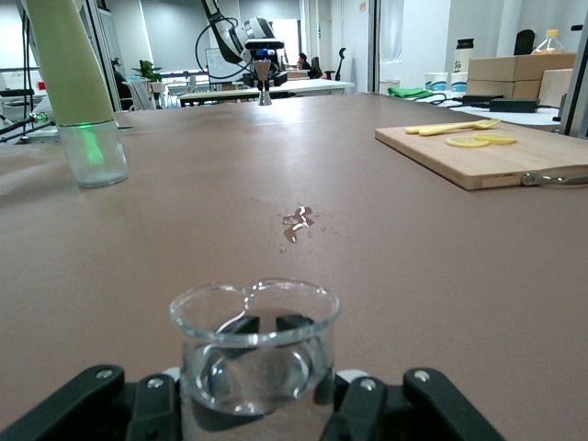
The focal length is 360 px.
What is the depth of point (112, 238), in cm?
32.3
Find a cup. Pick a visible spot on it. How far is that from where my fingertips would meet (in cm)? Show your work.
Where the fingertips would meet: at (273, 351), depth ≈ 16.4 cm
Cup: at (255, 380), depth ≈ 10.0 cm
Ahead = object depth − fingertip depth = 10.0 − 16.4 = -6.4 cm
Right of the fingertips ≈ -0.1 cm
Down from the fingertips ≈ -1.5 cm
Distance = √(ahead² + right² + down²) = √((-6.4)² + (-0.1)² + (-1.5)²) = 6.6 cm
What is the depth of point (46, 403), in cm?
9.0
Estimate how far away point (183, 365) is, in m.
0.105
